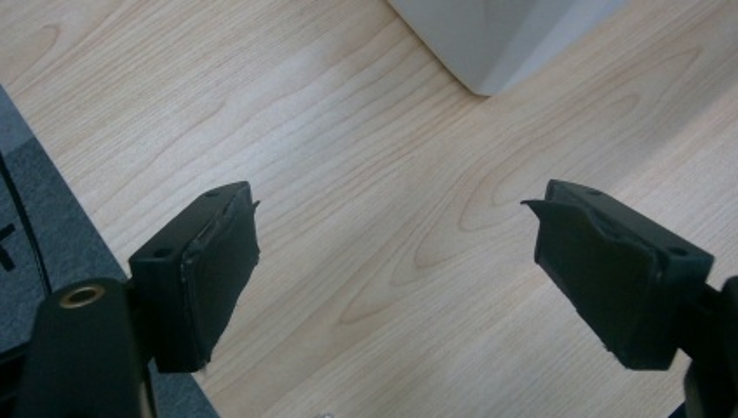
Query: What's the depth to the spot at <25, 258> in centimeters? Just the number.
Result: 75.0
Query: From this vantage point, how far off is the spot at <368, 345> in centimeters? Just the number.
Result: 17.7
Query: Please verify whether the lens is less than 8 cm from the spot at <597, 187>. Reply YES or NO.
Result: NO
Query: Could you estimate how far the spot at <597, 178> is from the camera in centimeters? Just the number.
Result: 19.6
